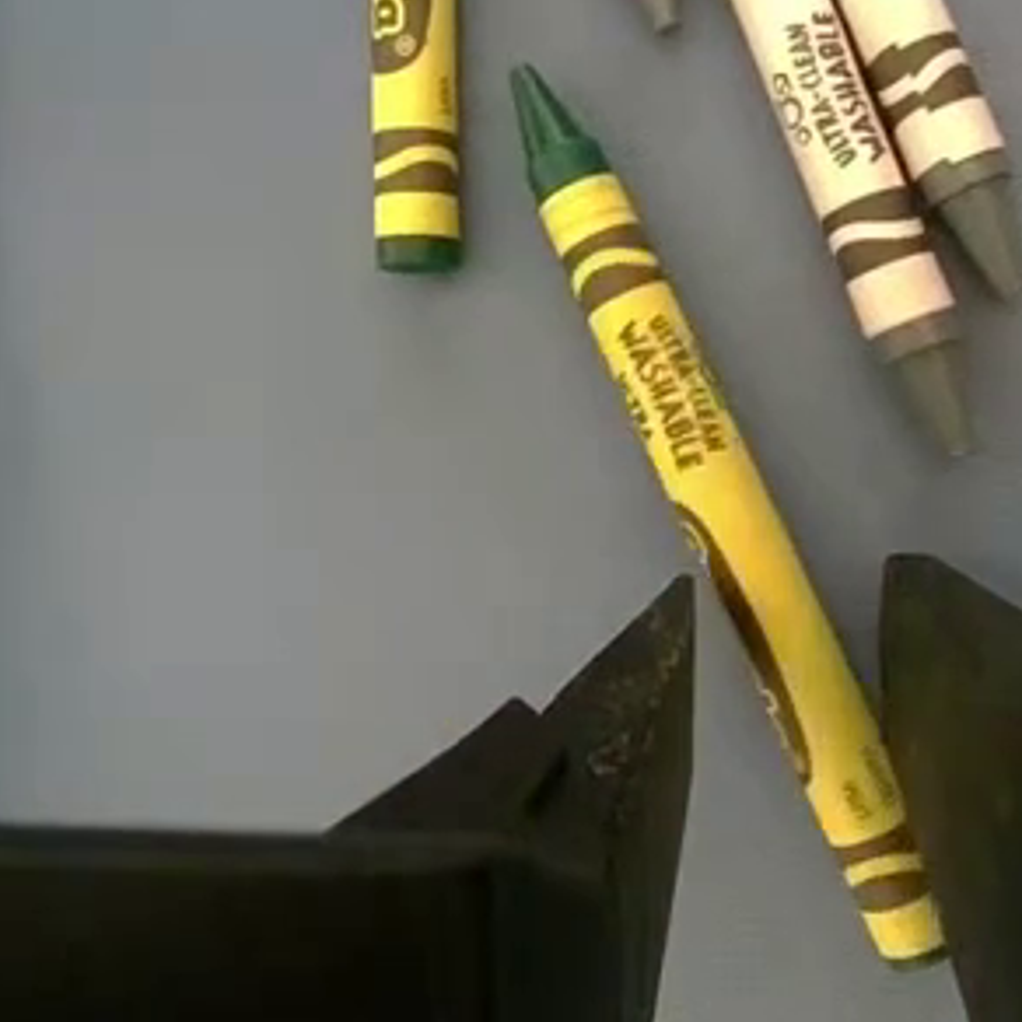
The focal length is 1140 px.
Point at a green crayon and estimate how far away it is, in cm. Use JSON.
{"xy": [708, 509], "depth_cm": 10.9}
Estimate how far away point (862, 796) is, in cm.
10.6
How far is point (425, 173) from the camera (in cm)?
11.6
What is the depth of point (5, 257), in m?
0.138
